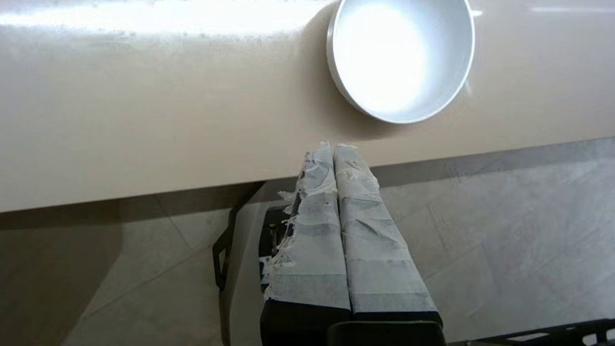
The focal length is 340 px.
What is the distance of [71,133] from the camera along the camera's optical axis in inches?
10.34

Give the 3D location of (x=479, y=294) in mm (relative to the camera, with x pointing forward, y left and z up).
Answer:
(1614, -829, -584)

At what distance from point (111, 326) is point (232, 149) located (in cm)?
127.3

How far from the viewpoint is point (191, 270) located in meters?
1.25

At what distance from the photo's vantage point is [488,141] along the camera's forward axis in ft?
1.24

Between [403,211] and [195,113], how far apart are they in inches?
51.03

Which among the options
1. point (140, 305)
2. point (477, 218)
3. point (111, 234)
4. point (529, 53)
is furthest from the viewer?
point (477, 218)

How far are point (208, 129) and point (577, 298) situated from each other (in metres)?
2.24

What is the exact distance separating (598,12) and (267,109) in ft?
1.30

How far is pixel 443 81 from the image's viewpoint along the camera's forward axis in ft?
0.92

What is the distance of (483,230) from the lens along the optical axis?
157.0 cm

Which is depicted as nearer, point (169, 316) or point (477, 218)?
point (169, 316)

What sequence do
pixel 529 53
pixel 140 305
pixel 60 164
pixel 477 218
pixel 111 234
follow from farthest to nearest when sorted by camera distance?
1. pixel 477 218
2. pixel 140 305
3. pixel 111 234
4. pixel 529 53
5. pixel 60 164

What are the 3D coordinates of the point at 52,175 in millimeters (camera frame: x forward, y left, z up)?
(263, 202, -2)

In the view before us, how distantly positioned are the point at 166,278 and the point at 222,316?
12.04 inches

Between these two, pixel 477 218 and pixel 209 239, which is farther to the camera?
pixel 477 218

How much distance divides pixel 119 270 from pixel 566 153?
202.2 cm

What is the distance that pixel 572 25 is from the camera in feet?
1.24

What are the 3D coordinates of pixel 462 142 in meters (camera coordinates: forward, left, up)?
(0.368, -0.168, 0.033)

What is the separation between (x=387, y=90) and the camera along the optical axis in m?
0.30

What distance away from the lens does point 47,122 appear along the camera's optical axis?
10.12 inches

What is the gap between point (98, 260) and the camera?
0.90 meters
